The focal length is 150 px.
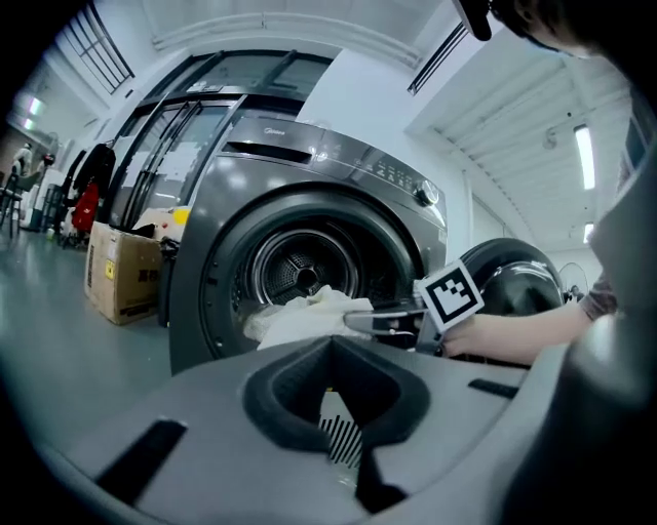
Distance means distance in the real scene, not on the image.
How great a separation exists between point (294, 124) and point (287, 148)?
0.247ft

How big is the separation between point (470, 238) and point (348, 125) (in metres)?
2.031

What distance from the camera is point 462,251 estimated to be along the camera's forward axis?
1.556m

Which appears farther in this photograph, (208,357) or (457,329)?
(208,357)

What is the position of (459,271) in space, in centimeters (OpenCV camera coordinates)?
(16.0, 1.3, 15.6)

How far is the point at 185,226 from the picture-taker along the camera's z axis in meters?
0.222

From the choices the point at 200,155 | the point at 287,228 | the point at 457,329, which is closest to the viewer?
the point at 457,329

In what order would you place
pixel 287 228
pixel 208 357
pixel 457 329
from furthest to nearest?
pixel 287 228 → pixel 208 357 → pixel 457 329

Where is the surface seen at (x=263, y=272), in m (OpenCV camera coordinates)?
(-0.311, 0.055, 0.705)

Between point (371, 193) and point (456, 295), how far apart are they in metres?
0.235

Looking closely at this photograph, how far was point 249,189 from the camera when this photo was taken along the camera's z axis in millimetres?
244

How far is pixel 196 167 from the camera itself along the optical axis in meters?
1.246

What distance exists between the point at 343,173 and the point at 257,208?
0.176m

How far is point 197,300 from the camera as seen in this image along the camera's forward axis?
0.221 meters

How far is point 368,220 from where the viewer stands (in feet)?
1.010

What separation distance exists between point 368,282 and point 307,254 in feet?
1.077

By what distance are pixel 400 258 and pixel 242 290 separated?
0.630 metres

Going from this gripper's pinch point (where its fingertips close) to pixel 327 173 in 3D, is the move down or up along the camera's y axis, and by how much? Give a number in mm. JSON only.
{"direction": "up", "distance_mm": 219}

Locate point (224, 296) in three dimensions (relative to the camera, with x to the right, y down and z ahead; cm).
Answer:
(-18.7, 6.5, 24.4)

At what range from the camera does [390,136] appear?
1399mm

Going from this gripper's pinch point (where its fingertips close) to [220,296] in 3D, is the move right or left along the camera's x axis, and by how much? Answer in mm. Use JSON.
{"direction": "left", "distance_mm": 203}

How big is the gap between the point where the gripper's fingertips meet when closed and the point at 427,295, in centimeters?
12.5

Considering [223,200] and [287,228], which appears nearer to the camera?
[223,200]

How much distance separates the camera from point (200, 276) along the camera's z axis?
22.5 centimetres

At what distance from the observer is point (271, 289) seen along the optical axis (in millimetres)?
711

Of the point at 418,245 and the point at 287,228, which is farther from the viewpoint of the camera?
the point at 287,228

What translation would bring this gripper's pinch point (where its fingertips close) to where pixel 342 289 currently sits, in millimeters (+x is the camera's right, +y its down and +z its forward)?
(63, 96, 672)
